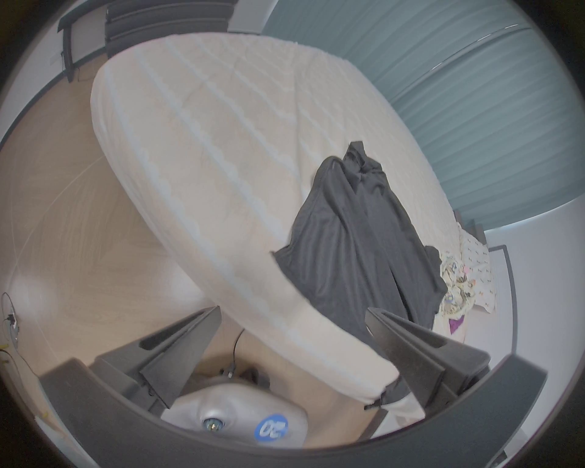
farther object (the surface at column 309, row 338 | the surface at column 265, row 94)	the surface at column 265, row 94
the surface at column 160, row 206 camera distance	14 centimetres
distance the surface at column 314, row 168 to the surface at column 260, row 185	11 centimetres
distance from camera to the surface at column 277, row 252	18 centimetres
the surface at column 260, row 185 observed depth	19 centimetres
closer: the surface at column 292, row 280 or the surface at column 314, row 168	the surface at column 292, row 280
